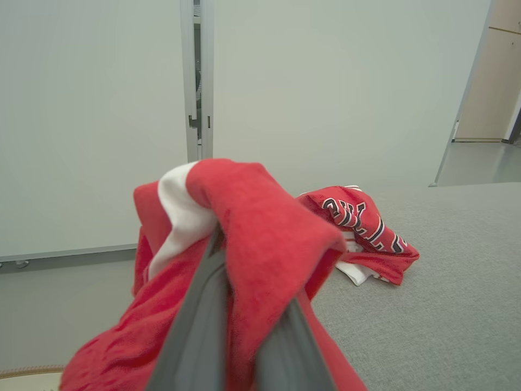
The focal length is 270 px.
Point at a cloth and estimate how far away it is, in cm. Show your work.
Position in the image: (381, 256)
Edges: (316, 190), (399, 285)
Span in the image = sqrt((399 - 316)^2 + (285 - 190)^2) = 126 px
Real span ≈ 15.5 cm
Distance = focal length * real span / span in the image = 270 * 15.5 / 126 = 33.2 cm
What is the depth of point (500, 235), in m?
0.441
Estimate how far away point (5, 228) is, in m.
0.793
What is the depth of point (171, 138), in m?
0.801
